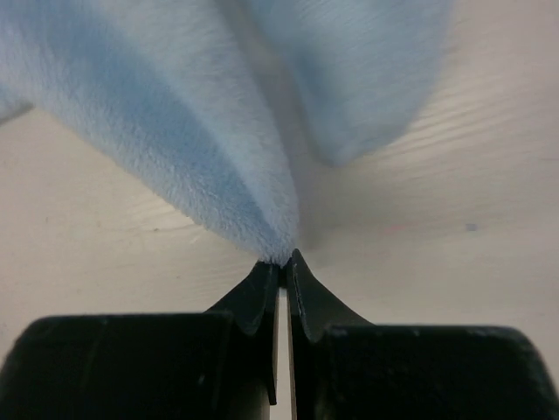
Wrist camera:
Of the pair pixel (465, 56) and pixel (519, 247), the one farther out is pixel (519, 247).
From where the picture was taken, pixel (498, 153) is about 13.8 cm away.
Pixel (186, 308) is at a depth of 19.4 cm.
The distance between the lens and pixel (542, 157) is 13.6 cm.
